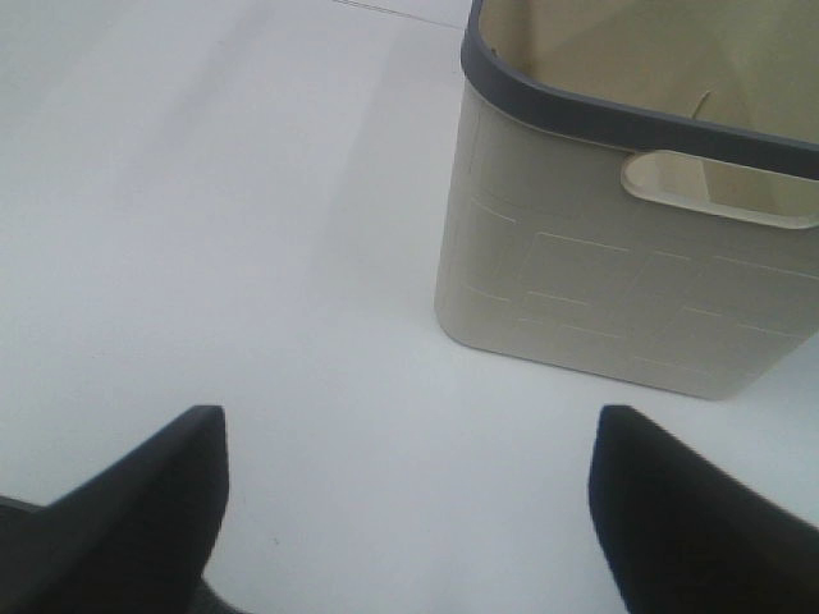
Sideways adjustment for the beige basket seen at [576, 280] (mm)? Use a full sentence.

The lateral shift required before the jaws line up with the beige basket seen at [576, 280] is 99 mm right.

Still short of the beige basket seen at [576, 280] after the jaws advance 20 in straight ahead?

no

